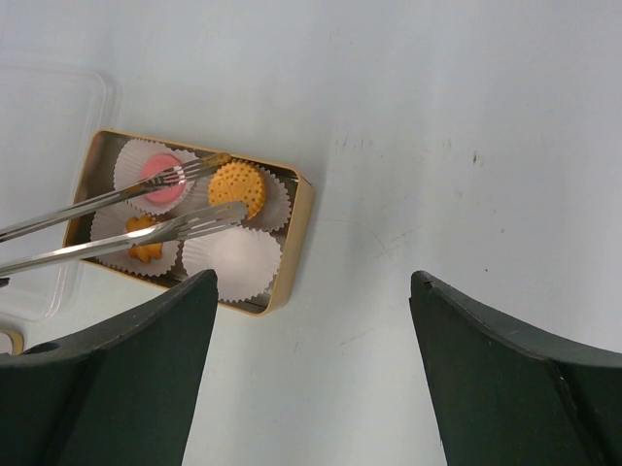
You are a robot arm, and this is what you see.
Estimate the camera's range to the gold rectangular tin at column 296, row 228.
0.301 m
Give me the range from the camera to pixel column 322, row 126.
0.331 m
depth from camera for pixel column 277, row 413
0.318 m
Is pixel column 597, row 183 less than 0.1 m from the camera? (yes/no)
no
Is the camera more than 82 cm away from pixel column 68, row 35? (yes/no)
no
